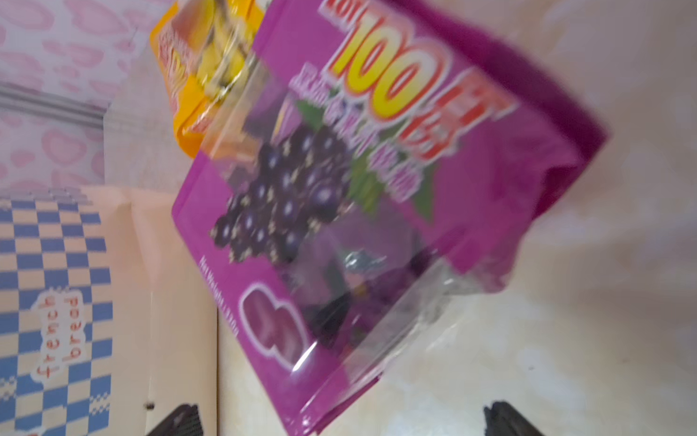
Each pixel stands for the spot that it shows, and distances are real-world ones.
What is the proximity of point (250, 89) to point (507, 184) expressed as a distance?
0.117 meters

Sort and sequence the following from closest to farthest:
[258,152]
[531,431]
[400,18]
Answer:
[531,431] → [400,18] → [258,152]

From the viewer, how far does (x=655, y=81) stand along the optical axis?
11.2cm

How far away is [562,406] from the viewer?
0.398 ft

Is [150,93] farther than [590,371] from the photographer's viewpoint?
Yes

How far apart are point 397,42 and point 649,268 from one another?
111 millimetres

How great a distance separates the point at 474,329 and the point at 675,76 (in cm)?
10.9

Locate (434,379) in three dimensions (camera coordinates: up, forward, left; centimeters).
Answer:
(-7.6, 15.6, -4.3)

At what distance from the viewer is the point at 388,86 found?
105 millimetres

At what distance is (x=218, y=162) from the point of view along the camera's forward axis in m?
0.155

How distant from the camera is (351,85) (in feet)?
0.376

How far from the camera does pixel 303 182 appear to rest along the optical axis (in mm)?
122

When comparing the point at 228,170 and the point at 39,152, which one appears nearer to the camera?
the point at 228,170

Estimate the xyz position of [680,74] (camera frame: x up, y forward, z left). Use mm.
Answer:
(43, 109, -107)

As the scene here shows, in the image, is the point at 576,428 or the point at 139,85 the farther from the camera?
the point at 139,85

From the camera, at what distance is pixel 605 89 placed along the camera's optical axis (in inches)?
4.77

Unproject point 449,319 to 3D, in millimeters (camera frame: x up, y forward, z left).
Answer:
(-47, 153, -49)

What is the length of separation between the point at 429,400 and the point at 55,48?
2.344 feet

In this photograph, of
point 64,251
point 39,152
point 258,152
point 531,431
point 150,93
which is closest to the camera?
point 531,431

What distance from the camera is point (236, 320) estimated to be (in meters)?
0.132

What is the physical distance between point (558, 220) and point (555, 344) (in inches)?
1.81

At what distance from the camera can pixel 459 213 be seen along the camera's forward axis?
0.086 metres

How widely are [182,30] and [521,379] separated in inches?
10.97
